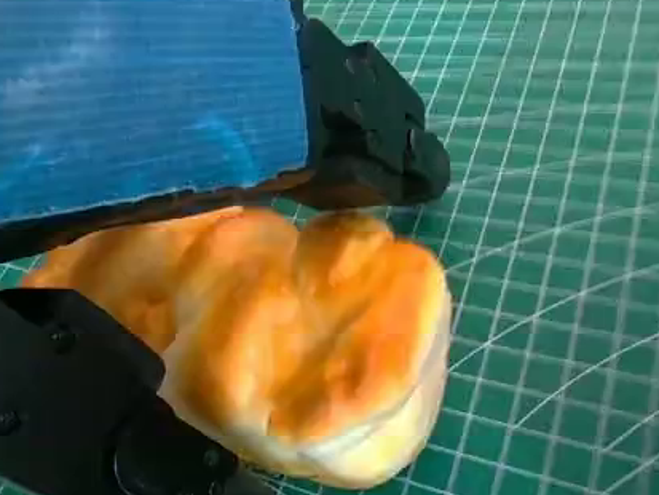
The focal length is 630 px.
**Question:** whether the spot at pixel [514, 399] is farther from the viewer than the spot at pixel [637, 69]
True or false?
**Answer:** False

**Question:** Guess how far the spot at pixel [616, 230] is from the lens. Answer in cm.
**Answer:** 16.6

**Question:** If you stretched a string from the spot at pixel [637, 69] straight to the spot at pixel [560, 422], how long would it be in cm?
**Answer:** 11.8

**Question:** Along the camera's viewing axis, how much farther is the spot at pixel [530, 90] than the spot at pixel [267, 441] in cm?
**Answer:** 8.7

**Question:** How far would I have to move to get from the spot at pixel [616, 230] to the spot at pixel [514, 399] in a straight line in cm?
**Answer:** 5.5

**Question:** From where this photo was taken, how far away is the spot at pixel [522, 344] in cm?
**Answer:** 15.3

